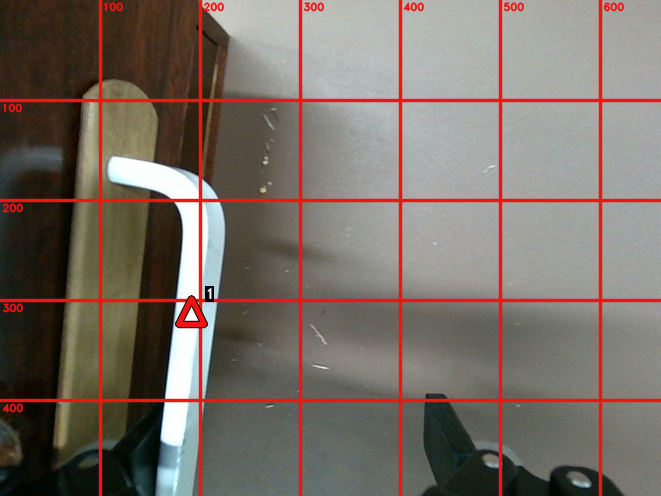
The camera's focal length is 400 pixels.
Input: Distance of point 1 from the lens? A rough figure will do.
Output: Approx. 111 millimetres.
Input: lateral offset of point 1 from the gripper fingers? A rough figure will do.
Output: 29 millimetres left.
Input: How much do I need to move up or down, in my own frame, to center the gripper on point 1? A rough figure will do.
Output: 50 millimetres up.
